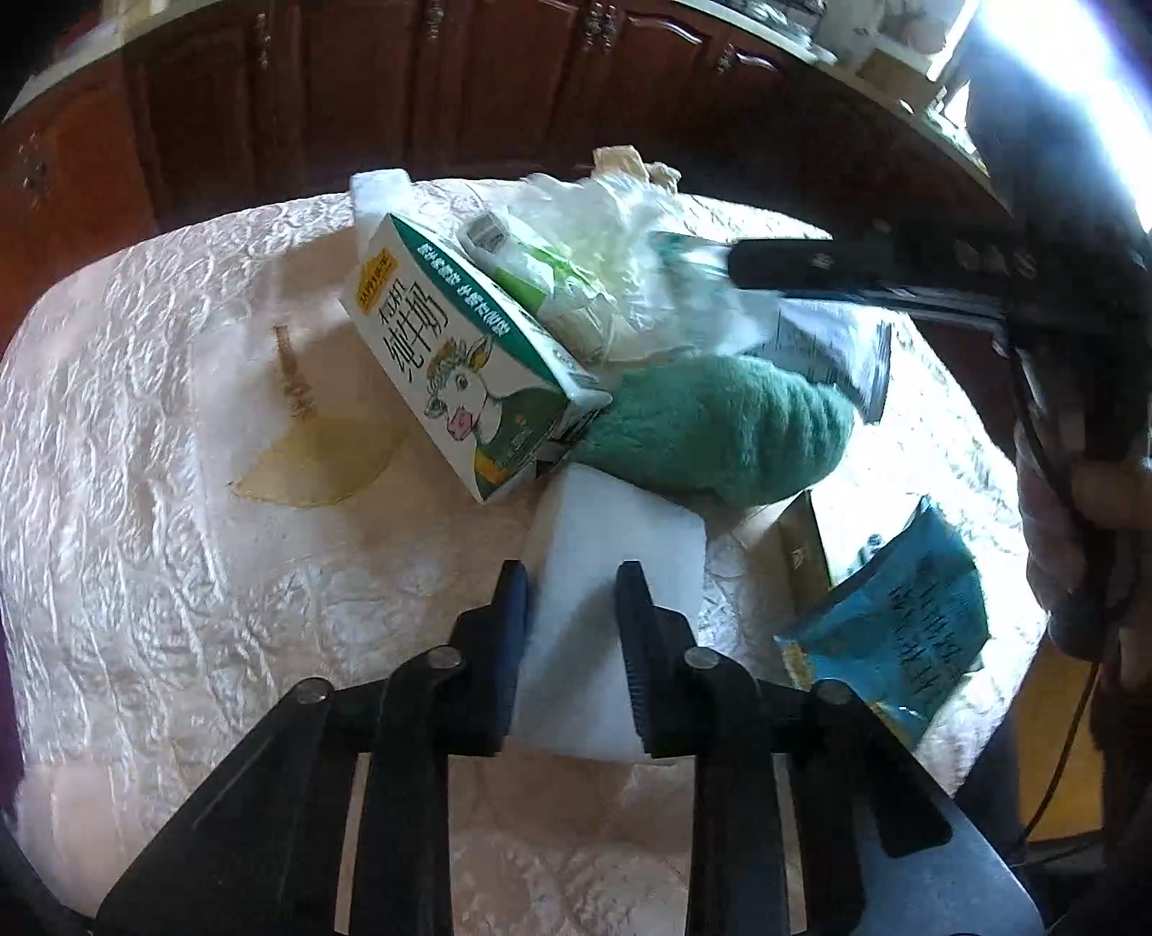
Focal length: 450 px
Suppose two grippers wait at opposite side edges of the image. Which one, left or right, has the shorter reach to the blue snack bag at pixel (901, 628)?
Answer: right
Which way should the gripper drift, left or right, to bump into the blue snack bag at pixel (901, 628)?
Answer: right
